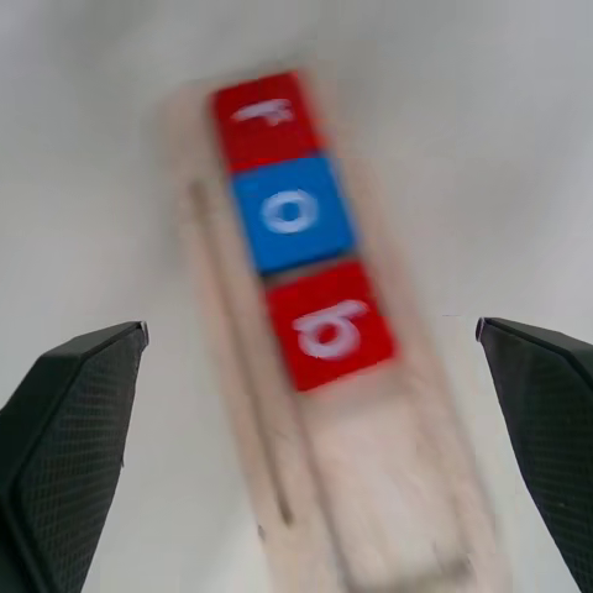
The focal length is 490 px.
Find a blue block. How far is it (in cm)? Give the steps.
Position in the image: (295, 222)
Endpoints: (245, 226), (341, 199)
Apparent size = √((341 - 245)² + (226 - 199)²) = 100 px
True size ≈ 3.1 cm
Distance = focal length × true size / apparent size = 490 × 3.1 / 100 = 15.2 cm
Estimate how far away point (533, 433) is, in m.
0.08
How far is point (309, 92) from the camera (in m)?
0.17
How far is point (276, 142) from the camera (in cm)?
15.8
